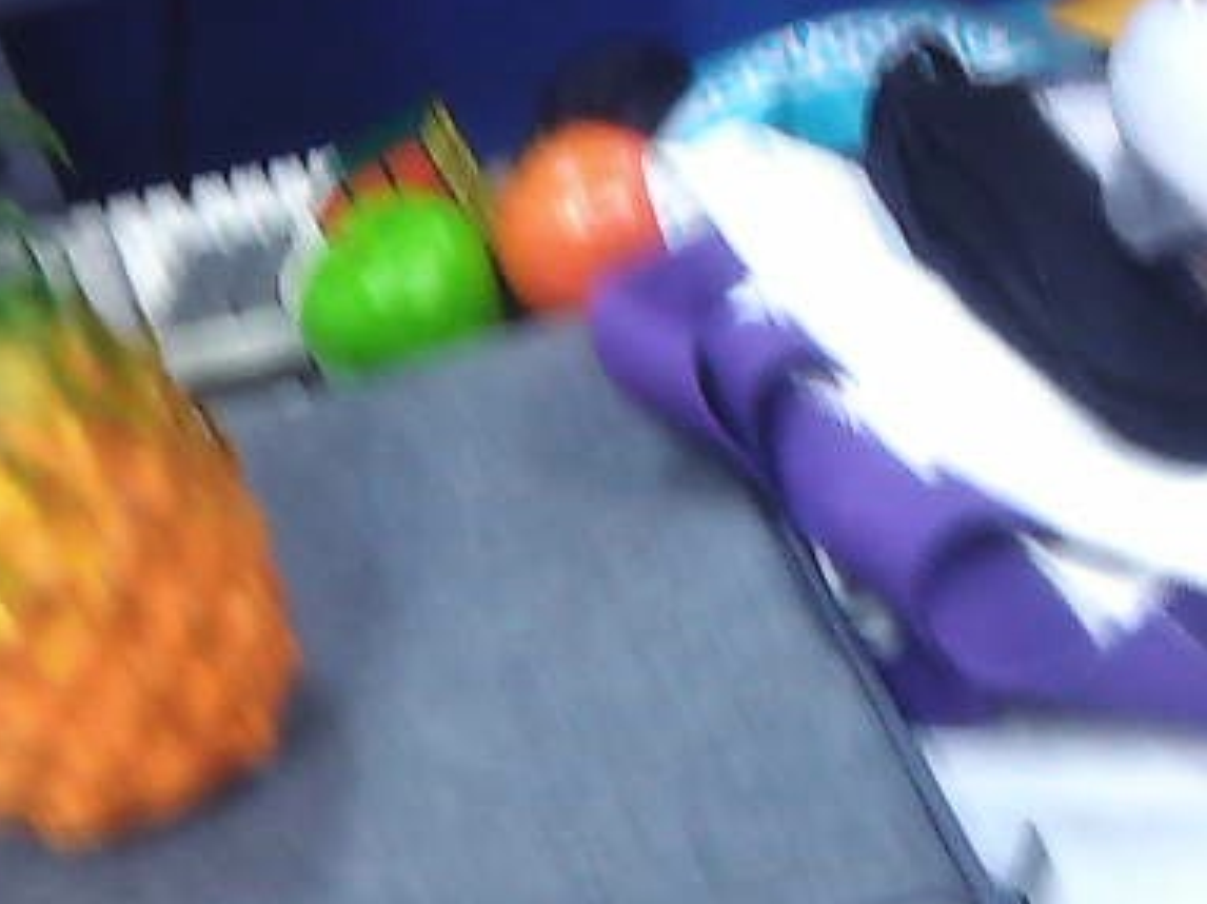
<question>To reach the gray felt, which way would the green fruit located at (402, 286) need to slide across the image, right or left?</question>
<answer>Right</answer>
<question>Should the green fruit located at (402, 286) go down or up in the frame in order to reach the gray felt?</question>
<answer>Down</answer>
<question>Is the green fruit located at (402, 286) more than 30mm wide? True or false?</question>
<answer>True</answer>
<question>Versus the green fruit located at (402, 286), is the gray felt closer or farther in camera depth?</question>
<answer>Closer</answer>
